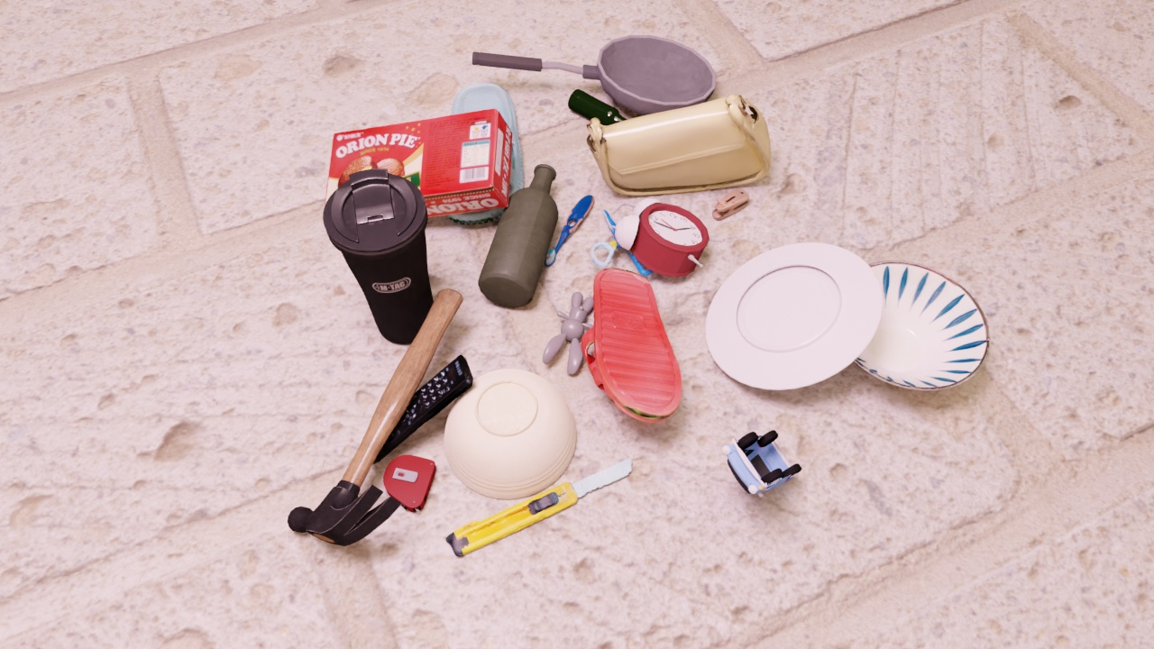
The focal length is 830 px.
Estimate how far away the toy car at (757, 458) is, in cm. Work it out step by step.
Opposite edges: (744, 435), (779, 485)
True span parallel to the image plane ≈ 6.3 cm
Apparent span = √((779 - 744)² + (485 - 435)²) = 61 px
Distance = focal length · true span / apparent span = 830 · 6.3 / 61 = 85.7 cm
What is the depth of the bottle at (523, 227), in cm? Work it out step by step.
Opposite edges: (550, 165), (499, 306)
True span parallel to the image plane ≈ 19.2 cm
Apparent span = √((550 - 499)² + (306 - 165)²) = 150 px
Distance = focal length · true span / apparent span = 830 · 19.2 / 150 = 106.2 cm
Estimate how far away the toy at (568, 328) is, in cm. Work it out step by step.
Opposite edges: (592, 297), (567, 370)
True span parallel to the image plane ≈ 9.4 cm
Apparent span = √((592 - 567)² + (370 - 297)²) = 77 px
Distance = focal length · true span / apparent span = 830 · 9.4 / 77 = 101.3 cm
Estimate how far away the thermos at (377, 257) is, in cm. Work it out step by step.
Opposite edges: (349, 177), (426, 318)
True span parallel to the image plane ≈ 18.1 cm
Apparent span = √((426 - 349)² + (318 - 177)²) = 161 px
Distance = focal length · true span / apparent span = 830 · 18.1 / 161 = 93.3 cm
